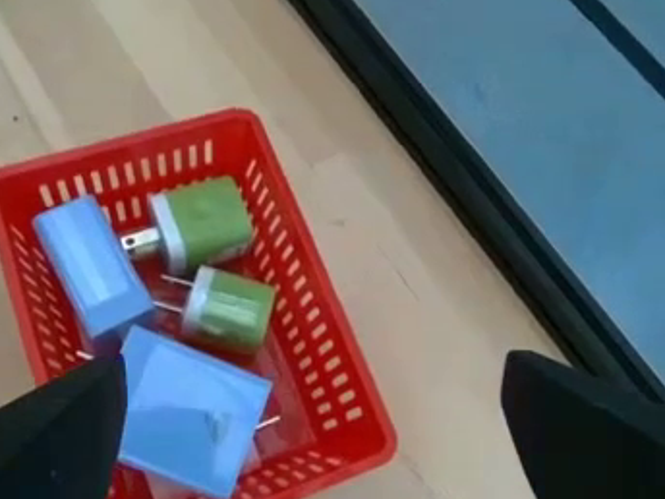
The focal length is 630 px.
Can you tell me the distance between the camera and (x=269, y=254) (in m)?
0.277

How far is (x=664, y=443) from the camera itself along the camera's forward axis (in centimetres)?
7.4

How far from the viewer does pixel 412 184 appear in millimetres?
340

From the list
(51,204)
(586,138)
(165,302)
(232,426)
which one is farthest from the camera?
(586,138)

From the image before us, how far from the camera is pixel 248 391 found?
0.221 metres

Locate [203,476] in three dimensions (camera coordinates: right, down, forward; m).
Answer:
(-0.044, 0.077, 0.207)

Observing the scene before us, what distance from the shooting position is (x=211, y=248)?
26.8cm

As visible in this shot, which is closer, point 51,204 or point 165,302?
point 51,204

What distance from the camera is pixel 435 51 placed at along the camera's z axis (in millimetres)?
1497

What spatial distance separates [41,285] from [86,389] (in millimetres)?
178

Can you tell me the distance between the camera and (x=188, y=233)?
26.2 cm

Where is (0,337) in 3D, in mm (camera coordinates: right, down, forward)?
(-146, 39, 260)

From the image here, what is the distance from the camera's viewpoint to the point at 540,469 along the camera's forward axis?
98mm

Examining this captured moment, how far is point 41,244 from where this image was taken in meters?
0.252

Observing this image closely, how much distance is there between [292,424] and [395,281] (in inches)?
3.49

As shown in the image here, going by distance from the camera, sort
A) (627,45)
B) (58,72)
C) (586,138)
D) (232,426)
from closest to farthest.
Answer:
(232,426) → (58,72) → (586,138) → (627,45)

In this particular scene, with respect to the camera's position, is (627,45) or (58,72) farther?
(627,45)

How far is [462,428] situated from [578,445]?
0.217 meters

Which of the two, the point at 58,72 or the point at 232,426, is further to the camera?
the point at 58,72

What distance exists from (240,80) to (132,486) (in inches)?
8.37

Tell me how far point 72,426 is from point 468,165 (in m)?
0.282

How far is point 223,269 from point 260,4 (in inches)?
6.53

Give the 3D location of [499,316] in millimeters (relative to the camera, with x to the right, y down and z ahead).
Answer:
(82, 34, 323)
